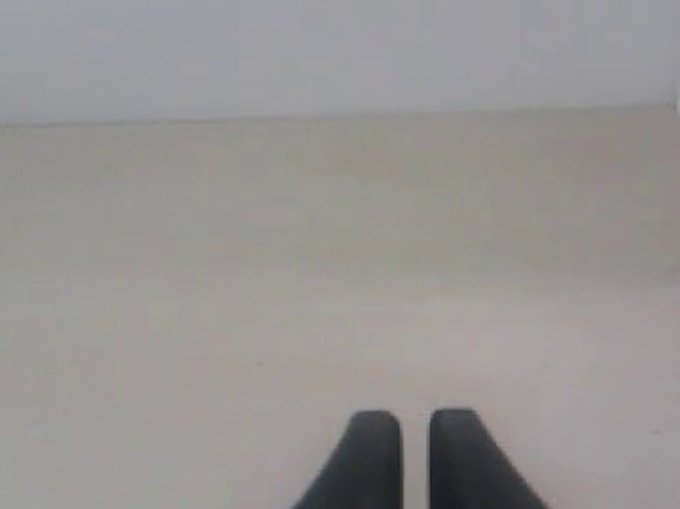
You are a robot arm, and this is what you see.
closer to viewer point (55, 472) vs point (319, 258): Point (55, 472).
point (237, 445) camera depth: 0.354 meters.
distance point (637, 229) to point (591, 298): 0.068 meters.
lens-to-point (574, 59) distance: 0.573 meters.
